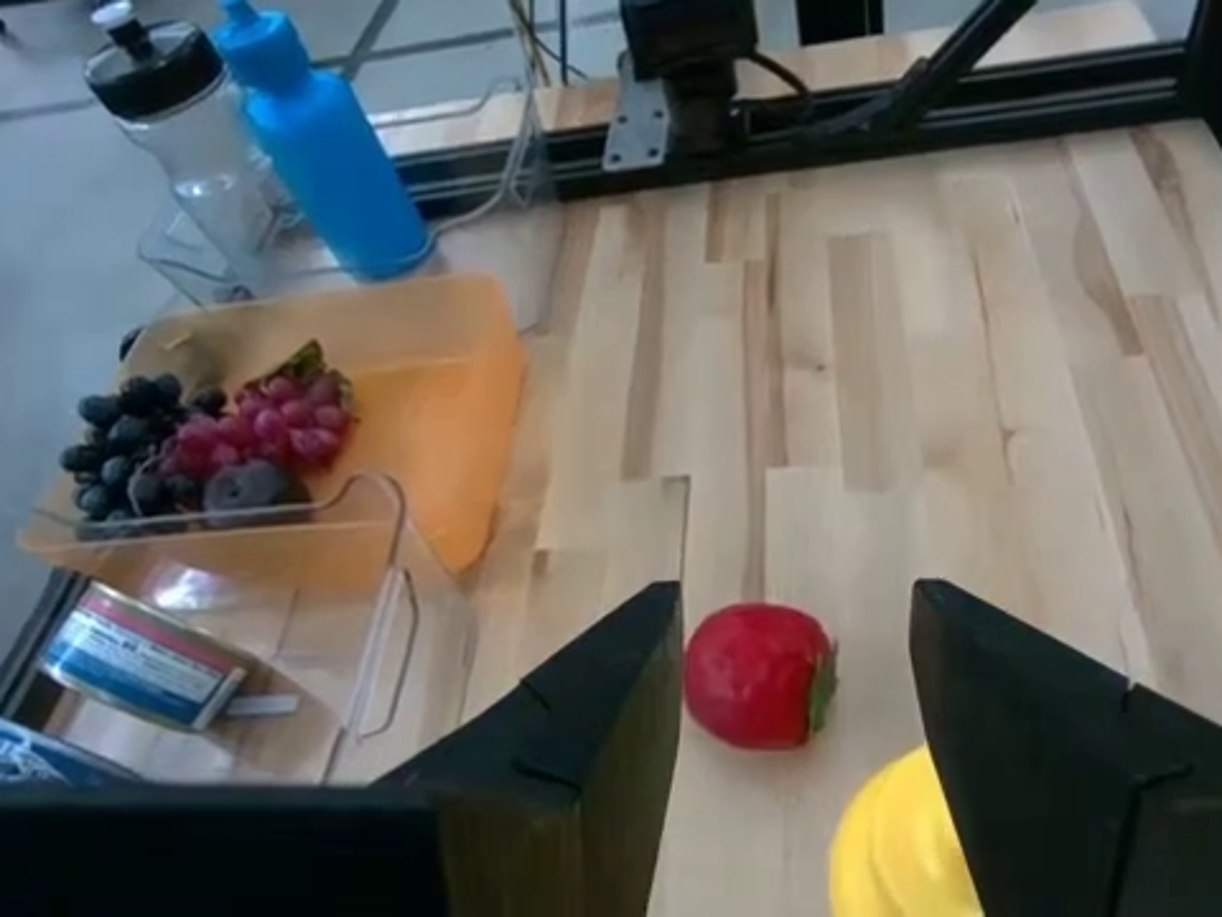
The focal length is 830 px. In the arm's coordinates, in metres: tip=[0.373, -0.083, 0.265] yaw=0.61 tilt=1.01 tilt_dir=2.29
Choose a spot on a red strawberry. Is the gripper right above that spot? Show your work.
Red strawberry: pixel (762, 678)
Spot straight below the gripper: (852, 847)
Offset right in the image ≈ -0.034 m
Offset up in the image ≈ 0.086 m
Image right, in the arm's axes = (cos(yaw), sin(yaw)) = (cos(0.61), sin(0.61)) = (0.820, 0.573)
Image up, in the arm's axes = (-sin(yaw), cos(yaw)) = (-0.573, 0.820)
Move = offset right * image right + offset up * image up = -0.034 * (0.820, 0.573) + 0.086 * (-0.573, 0.820) = (-0.077, 0.051) m
Target = tip + move = (0.373, -0.083) + (-0.077, 0.051) = (0.296, -0.032) m
Distance to move = sqrt((-0.077)^2 + 0.051^2) = 0.092 m
Lined up (within 0.02 m)? 0.092 >= 0.02, so no
